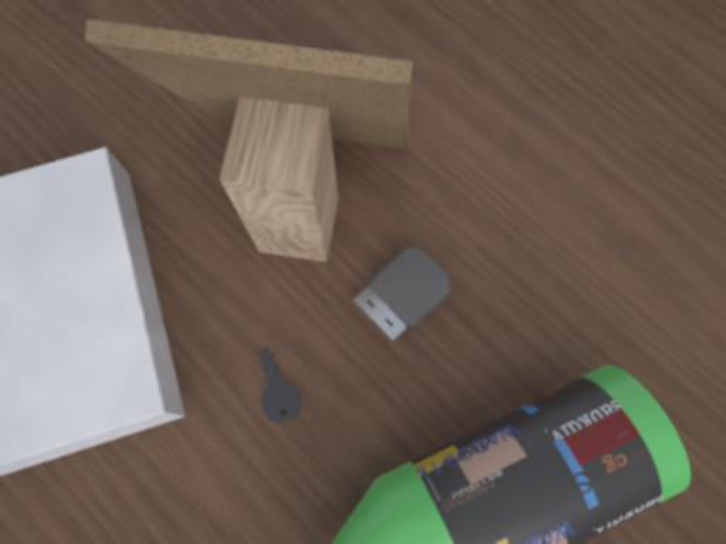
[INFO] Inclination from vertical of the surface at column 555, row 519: 67 deg
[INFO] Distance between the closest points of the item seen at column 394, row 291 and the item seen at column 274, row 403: 5.4 cm
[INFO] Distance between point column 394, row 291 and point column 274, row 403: 9.1 cm
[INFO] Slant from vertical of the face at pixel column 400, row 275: 90 deg
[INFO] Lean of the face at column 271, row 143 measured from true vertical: 90 deg
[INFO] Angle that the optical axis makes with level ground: 74 deg
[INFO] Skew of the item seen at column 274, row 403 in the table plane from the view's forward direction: 17 deg
